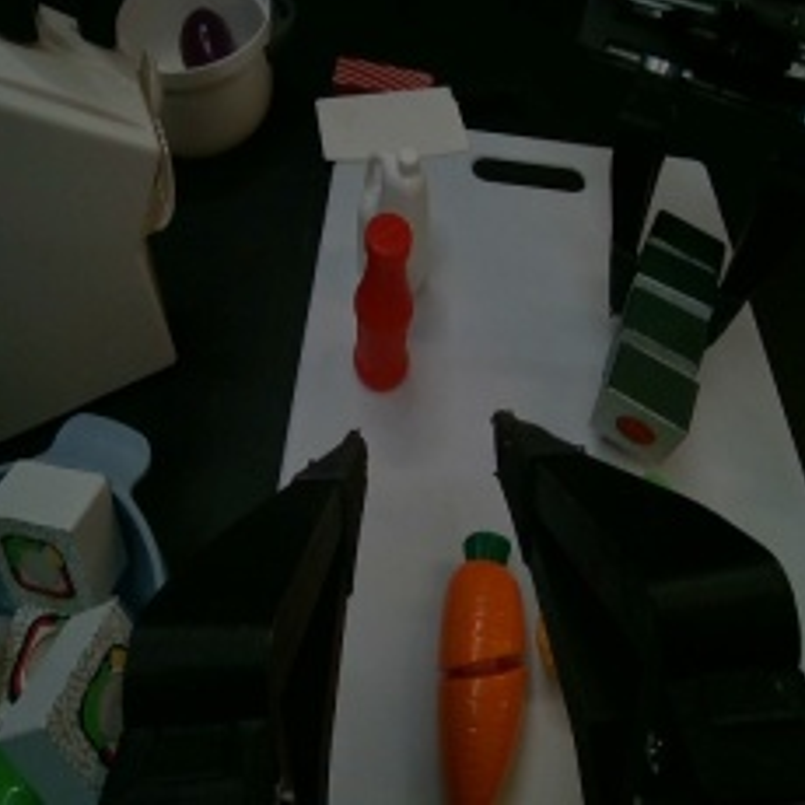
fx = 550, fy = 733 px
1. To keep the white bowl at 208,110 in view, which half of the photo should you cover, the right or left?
right
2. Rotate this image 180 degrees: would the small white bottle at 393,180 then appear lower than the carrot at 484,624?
yes
